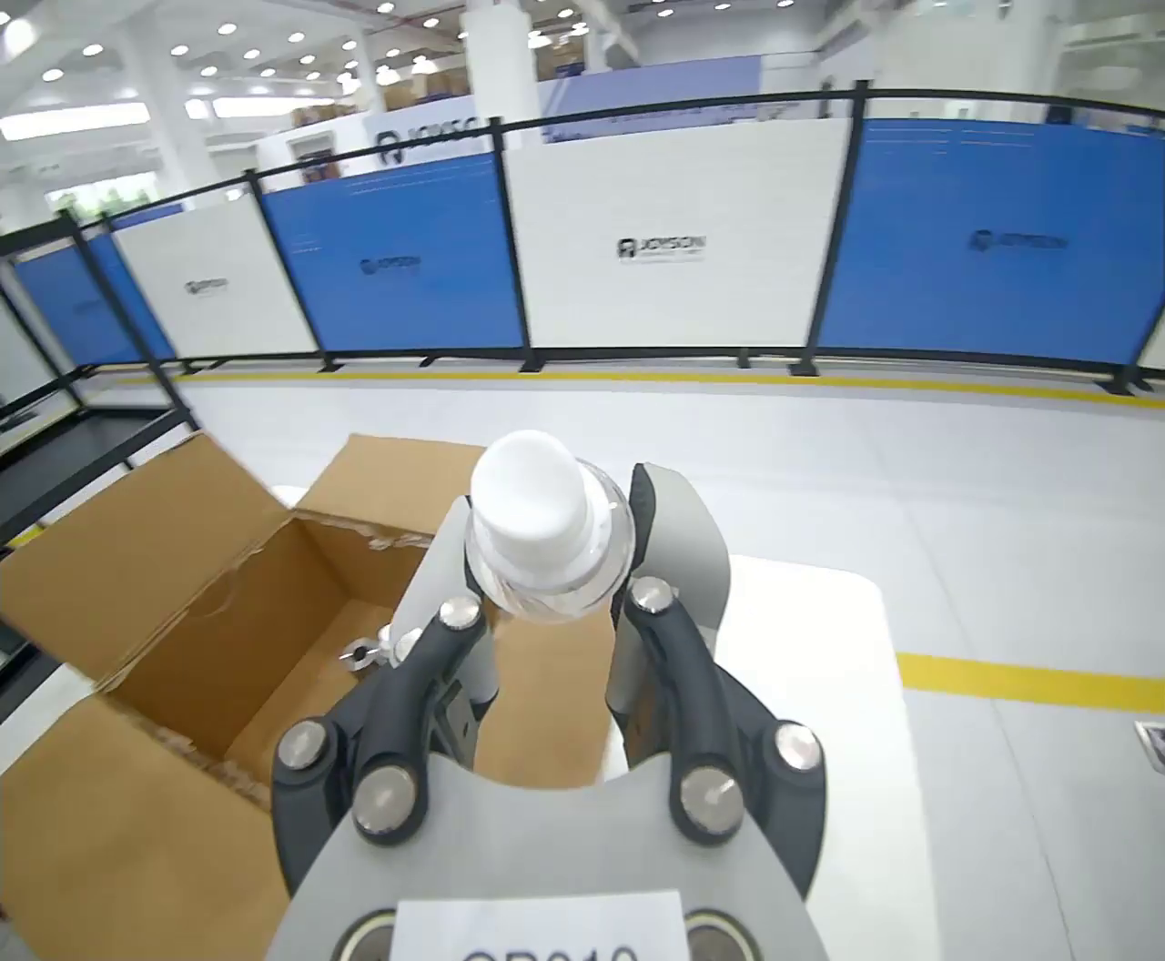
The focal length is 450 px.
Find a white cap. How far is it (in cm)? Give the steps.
Position in the image: (548, 515)
Edge pixels: (532, 430), (548, 588)
Apparent size = √((548 − 532)² + (588 − 430)²) = 159 px
Actual size ≈ 3.6 cm
Depth = focal length × actual size / apparent size = 450 × 3.6 / 159 = 10.2 cm
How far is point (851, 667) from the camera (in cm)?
43.2
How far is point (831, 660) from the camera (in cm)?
44.0
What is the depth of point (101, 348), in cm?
295.1
